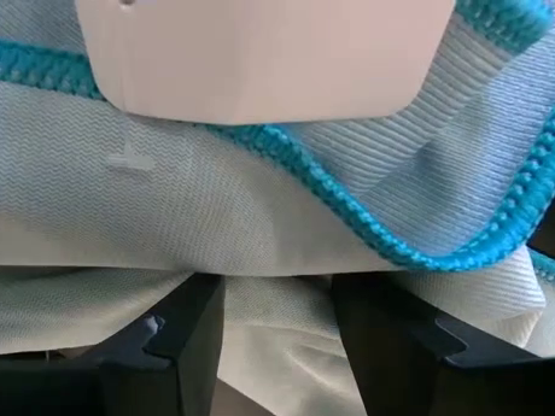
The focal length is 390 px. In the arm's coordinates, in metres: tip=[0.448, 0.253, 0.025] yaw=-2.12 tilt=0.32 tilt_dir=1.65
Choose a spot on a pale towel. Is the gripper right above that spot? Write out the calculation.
Pale towel: pixel (278, 303)
Going straight down, the gripper lands at: (288, 281)
Gap right in the picture: about -0.002 m
Gap up in the picture: about -0.002 m
Picture right, in the arm's axes = (cos(yaw), sin(yaw)) = (cos(-2.12), sin(-2.12)) = (-0.522, -0.853)
Picture up, in the arm's axes = (-sin(yaw), cos(yaw)) = (0.853, -0.522)
Move = gap right * picture right + gap up * picture up = -0.002 * (-0.522, -0.853) + (-0.002) * (0.853, -0.522) = (-0.001, 0.003) m
Target = tip + move = (0.448, 0.253) + (-0.001, 0.003) = (0.447, 0.256) m
Distance to move = sqrt((-0.001)^2 + 0.003^2) = 0.003 m
Lined up (within 0.02 m)? 0.003 < 0.02, so yes
